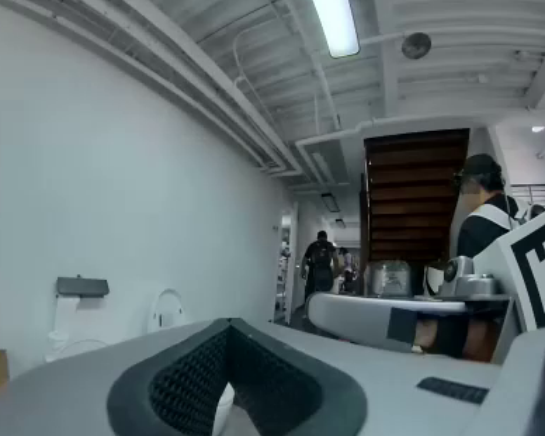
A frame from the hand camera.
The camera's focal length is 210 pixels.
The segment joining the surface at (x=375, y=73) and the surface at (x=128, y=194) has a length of 2.30 metres.
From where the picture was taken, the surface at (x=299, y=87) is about 1.91 metres away.
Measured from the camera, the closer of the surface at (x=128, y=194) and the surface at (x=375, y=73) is the surface at (x=128, y=194).
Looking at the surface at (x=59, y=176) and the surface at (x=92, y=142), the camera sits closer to the surface at (x=59, y=176).
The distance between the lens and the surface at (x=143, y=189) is 1.30 metres.
